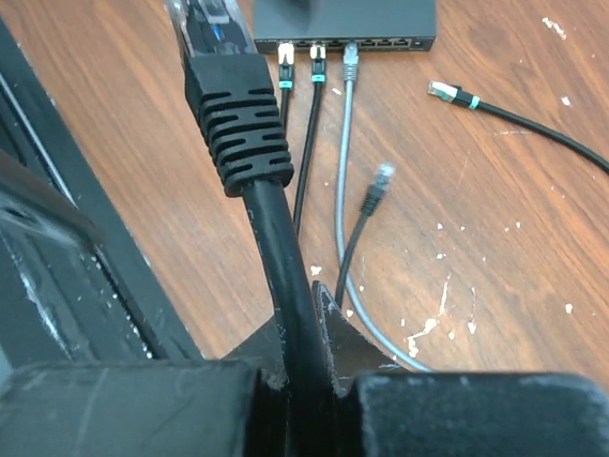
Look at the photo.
<question>What is the distance between the camera and point (162,291)? Report lengths in cm. Leave out the unit.</question>
<answer>37.5</answer>
<question>Work out how far point (176,304) is from point (476,163). Report lengths in cm. Leave out the unit.</question>
<answer>29.2</answer>
<question>From this vantage point, how far off is point (561,79)? Report lengths in cm. Leave out the unit.</question>
<answer>37.0</answer>
<question>Give me the depth of point (552,173). Report lengths in cm. Leave out the unit.</question>
<answer>36.1</answer>
